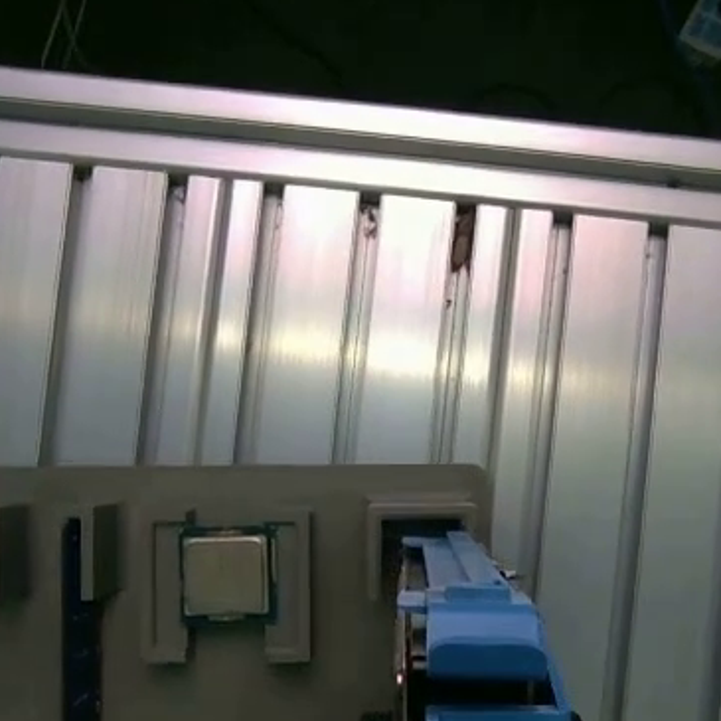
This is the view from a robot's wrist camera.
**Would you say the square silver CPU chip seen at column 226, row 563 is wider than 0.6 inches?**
Yes.

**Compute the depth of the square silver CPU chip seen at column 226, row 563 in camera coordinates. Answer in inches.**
About 11.8 inches.

